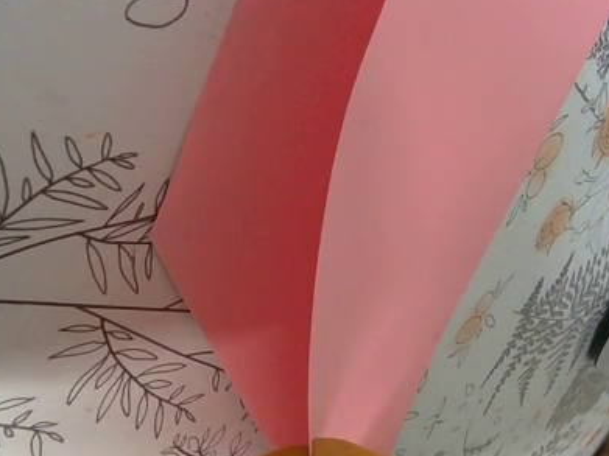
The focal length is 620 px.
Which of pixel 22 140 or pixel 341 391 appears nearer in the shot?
pixel 22 140

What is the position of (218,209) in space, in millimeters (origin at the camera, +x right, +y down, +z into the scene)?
(-12, -2, 83)

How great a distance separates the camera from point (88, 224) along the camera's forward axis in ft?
0.275

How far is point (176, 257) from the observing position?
9.1 cm

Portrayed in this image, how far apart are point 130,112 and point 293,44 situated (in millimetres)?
23

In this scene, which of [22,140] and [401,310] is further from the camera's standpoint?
[401,310]

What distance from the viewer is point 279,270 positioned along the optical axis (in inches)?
3.16

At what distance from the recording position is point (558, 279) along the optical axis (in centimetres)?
23.0

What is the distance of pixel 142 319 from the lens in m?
0.099

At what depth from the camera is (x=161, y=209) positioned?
0.091 m

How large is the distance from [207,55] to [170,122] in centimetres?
1.0

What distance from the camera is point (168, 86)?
82 millimetres

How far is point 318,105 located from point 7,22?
3.5cm

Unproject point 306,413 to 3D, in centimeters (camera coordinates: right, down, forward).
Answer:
(0.0, 2.8, 9.1)

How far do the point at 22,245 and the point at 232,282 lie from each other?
28 millimetres

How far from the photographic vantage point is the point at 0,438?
0.092 meters

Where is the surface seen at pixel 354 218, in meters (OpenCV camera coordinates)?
(0.006, -0.001, 0.080)

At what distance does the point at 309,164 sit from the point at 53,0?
1.33 inches

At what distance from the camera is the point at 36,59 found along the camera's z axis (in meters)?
0.069
